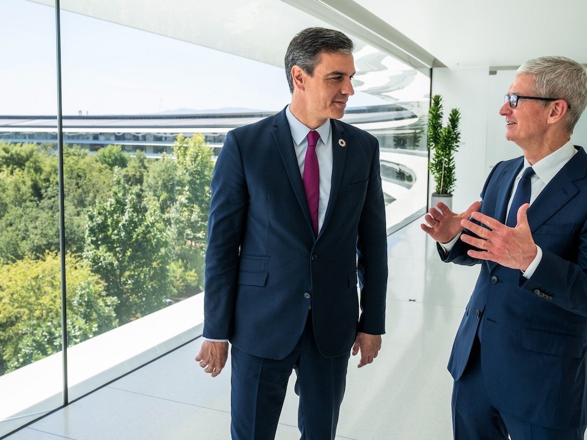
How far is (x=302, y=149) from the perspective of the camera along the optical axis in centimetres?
196

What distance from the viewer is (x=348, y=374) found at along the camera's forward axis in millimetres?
4077

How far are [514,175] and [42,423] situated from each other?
2.88 meters

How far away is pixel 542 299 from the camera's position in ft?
5.22

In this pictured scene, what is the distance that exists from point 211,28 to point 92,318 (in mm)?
2910

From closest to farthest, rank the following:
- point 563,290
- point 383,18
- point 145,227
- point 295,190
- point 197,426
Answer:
point 563,290
point 295,190
point 197,426
point 145,227
point 383,18

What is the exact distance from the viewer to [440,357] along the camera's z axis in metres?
4.36

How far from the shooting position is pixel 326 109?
6.19 ft

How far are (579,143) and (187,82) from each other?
1045cm

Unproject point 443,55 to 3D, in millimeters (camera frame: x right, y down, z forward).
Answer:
(3057, -3342, 11668)

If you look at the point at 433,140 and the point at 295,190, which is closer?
the point at 295,190

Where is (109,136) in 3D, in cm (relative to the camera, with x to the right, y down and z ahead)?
(-128, -58, 404)

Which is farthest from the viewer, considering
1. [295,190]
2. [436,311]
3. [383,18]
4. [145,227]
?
[383,18]

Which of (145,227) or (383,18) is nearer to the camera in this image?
(145,227)

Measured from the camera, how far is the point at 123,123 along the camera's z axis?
14.0 ft

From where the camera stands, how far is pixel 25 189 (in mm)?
3217

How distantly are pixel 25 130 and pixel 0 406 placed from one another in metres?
1.50

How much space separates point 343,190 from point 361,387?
89.8 inches

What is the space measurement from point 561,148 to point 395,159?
408 inches

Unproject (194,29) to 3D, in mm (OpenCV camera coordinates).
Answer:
(-871, -1673, 5090)

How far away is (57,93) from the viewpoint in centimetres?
338

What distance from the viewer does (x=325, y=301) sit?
1.90 metres

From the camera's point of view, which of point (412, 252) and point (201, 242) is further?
point (412, 252)
